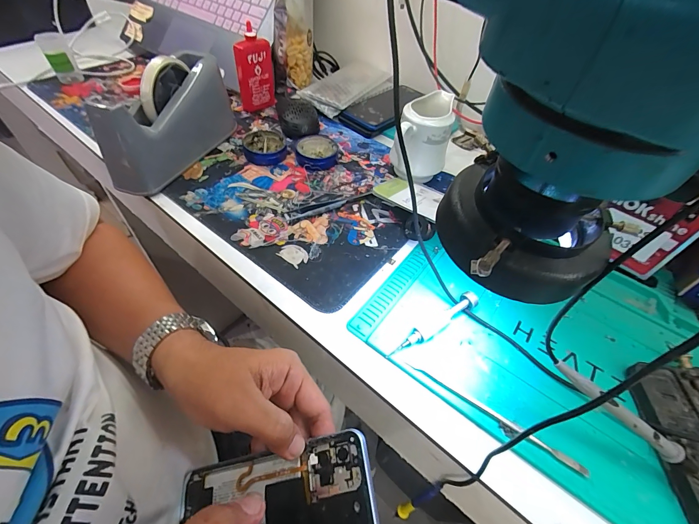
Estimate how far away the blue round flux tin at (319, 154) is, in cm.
47.9
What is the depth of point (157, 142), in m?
0.390
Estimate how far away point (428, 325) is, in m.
0.307
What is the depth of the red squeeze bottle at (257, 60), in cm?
53.0
